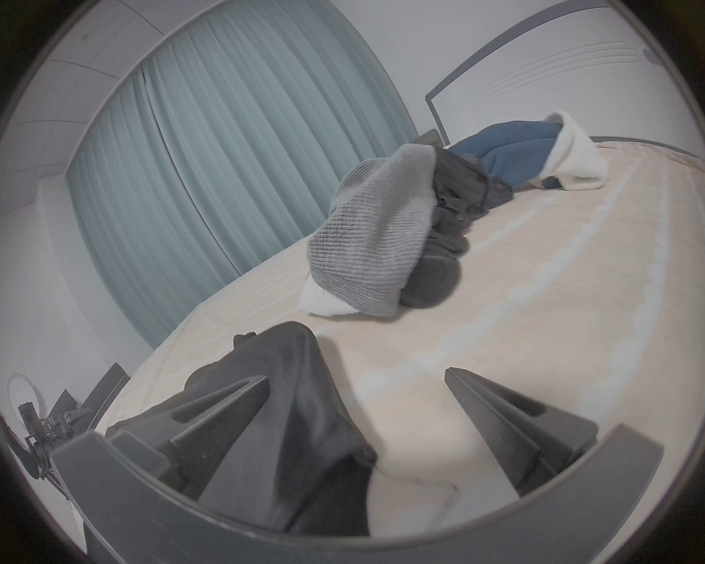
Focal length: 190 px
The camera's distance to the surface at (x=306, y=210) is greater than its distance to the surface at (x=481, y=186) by 41.7 inches.
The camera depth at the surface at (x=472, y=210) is 8.4 inches.
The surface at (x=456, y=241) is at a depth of 6.5 inches.
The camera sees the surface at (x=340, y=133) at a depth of 44.4 inches.
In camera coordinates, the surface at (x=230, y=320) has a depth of 14.8 inches.
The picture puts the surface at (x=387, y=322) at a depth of 5.7 inches.
